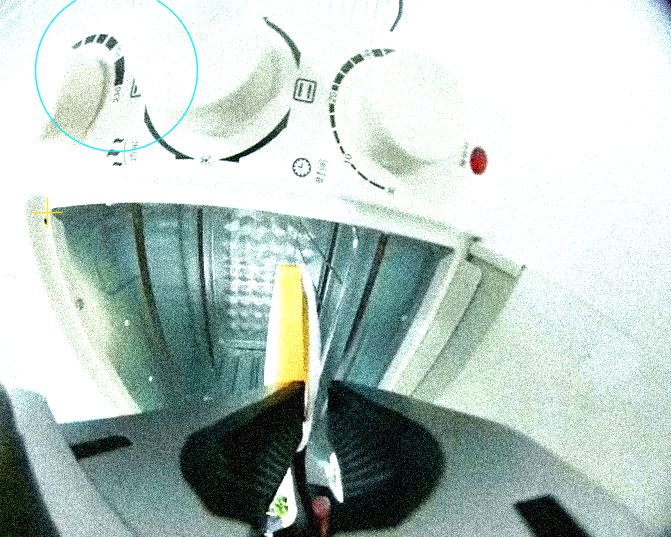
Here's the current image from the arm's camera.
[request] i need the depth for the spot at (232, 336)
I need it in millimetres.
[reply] 336 millimetres.
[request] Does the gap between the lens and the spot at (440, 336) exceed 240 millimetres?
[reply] No.
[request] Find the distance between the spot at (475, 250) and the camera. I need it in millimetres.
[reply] 100 millimetres.
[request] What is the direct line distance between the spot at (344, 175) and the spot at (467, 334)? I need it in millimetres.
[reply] 126 millimetres.
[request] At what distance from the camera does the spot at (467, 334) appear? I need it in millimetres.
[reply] 119 millimetres.
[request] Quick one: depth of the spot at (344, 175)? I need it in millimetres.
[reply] 69 millimetres.
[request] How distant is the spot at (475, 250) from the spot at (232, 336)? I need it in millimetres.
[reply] 388 millimetres.
